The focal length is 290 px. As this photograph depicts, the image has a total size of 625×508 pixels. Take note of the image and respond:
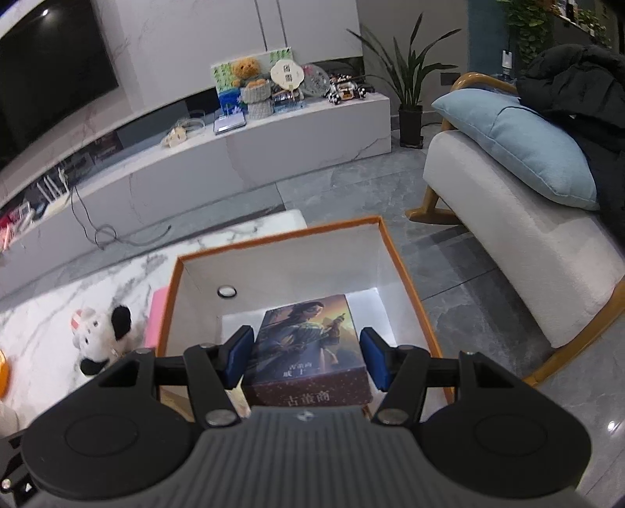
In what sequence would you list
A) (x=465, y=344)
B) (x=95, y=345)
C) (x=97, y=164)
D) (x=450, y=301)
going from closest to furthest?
(x=95, y=345)
(x=465, y=344)
(x=450, y=301)
(x=97, y=164)

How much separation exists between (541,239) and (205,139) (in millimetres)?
1248

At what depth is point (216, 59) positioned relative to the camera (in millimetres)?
1075

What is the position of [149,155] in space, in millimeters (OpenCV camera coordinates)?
(-765, -514, 1184)

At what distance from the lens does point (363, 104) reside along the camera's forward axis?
1183 mm

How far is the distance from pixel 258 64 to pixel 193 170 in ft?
1.897

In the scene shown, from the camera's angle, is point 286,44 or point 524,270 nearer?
point 524,270

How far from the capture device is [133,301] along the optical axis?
41.2 centimetres

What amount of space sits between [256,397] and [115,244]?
1.501m

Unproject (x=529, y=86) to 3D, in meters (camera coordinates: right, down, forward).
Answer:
(0.461, -0.370, 0.393)

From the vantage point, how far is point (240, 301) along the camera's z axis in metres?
0.347

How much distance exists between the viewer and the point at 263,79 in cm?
109.3

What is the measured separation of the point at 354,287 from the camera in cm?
34.9

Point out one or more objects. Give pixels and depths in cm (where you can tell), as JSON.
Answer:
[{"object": "pink wallet", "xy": [158, 317]}, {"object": "orange box", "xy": [170, 297], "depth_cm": 25.4}]

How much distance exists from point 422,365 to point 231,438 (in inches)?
2.33

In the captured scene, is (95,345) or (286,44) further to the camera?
(286,44)

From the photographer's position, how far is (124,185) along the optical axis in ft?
3.663

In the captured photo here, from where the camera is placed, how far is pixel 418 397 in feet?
0.209
